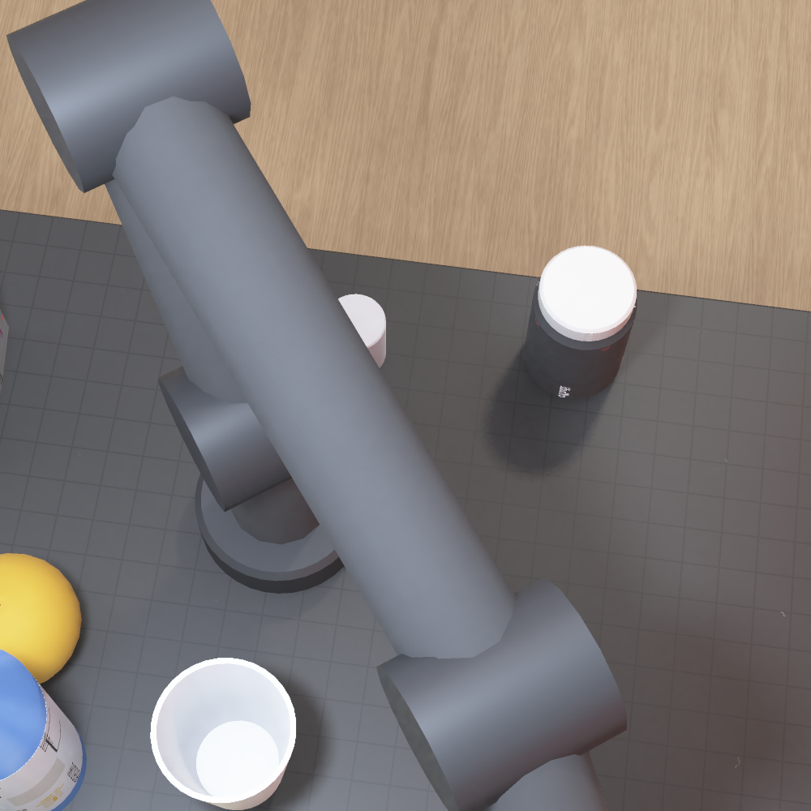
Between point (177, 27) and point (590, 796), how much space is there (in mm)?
377

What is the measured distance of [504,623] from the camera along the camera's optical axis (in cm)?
75.6

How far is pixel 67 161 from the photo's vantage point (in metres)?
0.792

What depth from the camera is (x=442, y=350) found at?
3.651 feet

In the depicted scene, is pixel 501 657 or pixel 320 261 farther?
pixel 320 261

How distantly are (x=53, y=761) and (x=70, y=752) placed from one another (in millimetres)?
32

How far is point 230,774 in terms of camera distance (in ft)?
3.312

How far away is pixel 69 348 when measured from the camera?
111.1 cm

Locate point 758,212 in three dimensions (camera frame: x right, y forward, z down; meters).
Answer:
(0.386, 1.936, -0.211)

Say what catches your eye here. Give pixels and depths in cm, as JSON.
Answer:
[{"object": "jar", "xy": [580, 321], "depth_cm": 101.0}]

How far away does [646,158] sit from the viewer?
1.960 meters

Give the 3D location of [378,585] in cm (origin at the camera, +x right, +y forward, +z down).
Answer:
(-1.2, 75.9, 7.7)

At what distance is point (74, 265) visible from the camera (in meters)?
1.133

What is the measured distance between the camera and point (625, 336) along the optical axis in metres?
1.034

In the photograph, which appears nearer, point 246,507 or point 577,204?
point 246,507

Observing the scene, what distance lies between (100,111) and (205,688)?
0.351m

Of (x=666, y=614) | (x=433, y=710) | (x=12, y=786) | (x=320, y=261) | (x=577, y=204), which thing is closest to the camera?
(x=433, y=710)

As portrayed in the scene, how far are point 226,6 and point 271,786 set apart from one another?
1.282 meters
